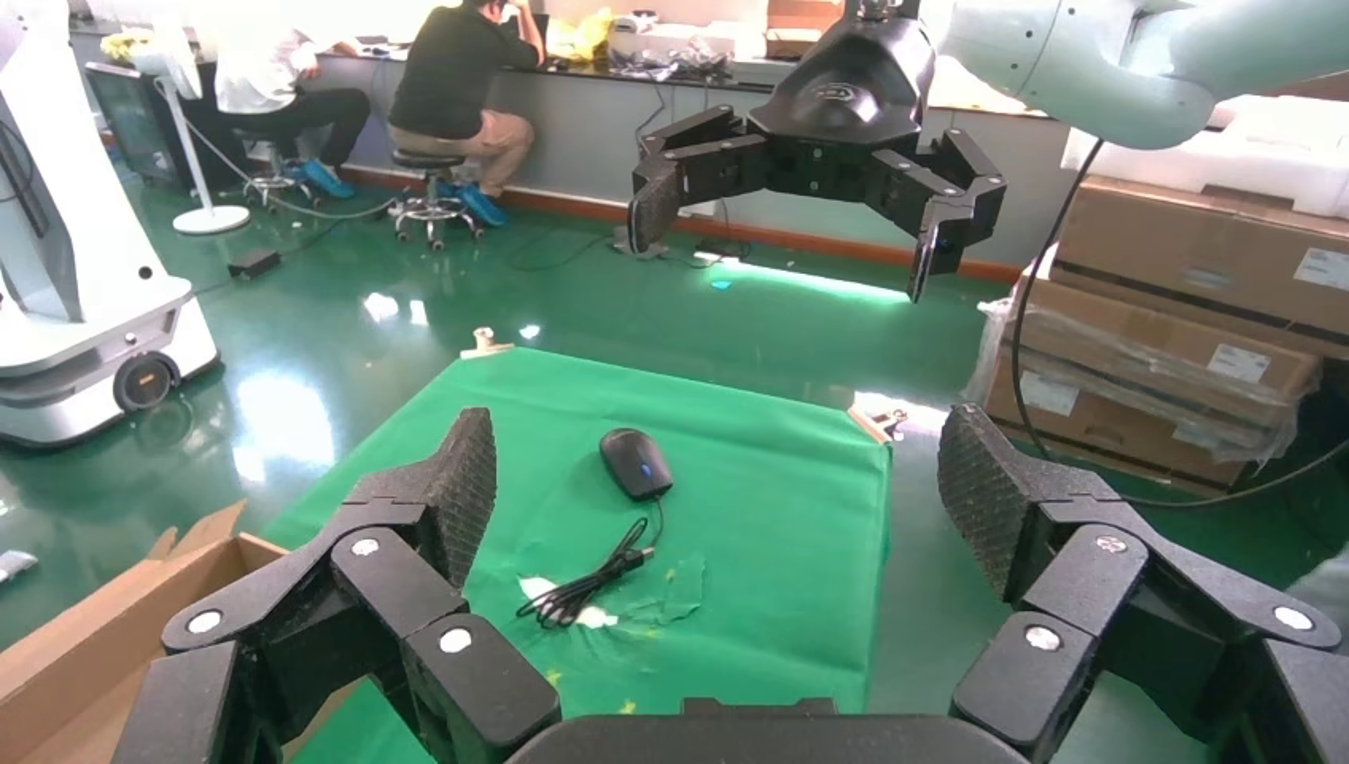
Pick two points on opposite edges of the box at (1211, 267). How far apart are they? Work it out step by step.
Physical size ~ 30.5 cm
Edge pixels: (1197, 322), (1232, 194)
Size in the image = sqrt((1232 - 1197)**2 + (322 - 194)**2) = 133 px
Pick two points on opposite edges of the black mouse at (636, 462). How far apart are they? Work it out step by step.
Physical size ~ 5.8 cm
Edge pixels: (611, 475), (658, 451)
Size in the image = sqrt((658 - 611)**2 + (475 - 451)**2) = 53 px
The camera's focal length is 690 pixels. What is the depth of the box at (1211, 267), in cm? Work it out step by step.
Depth = focal length * physical size / size in the image = 690 * 30.5 / 133 = 158.2 cm
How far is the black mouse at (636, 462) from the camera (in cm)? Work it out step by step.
Depth = focal length * physical size / size in the image = 690 * 5.8 / 53 = 75.5 cm
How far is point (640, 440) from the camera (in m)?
0.77
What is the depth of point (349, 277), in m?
2.95
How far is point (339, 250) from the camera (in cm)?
317.8
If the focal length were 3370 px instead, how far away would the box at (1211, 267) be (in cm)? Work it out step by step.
Depth = focal length * physical size / size in the image = 3370 * 30.5 / 133 = 772.8 cm
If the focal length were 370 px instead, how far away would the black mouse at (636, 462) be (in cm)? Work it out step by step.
Depth = focal length * physical size / size in the image = 370 * 5.8 / 53 = 40.5 cm
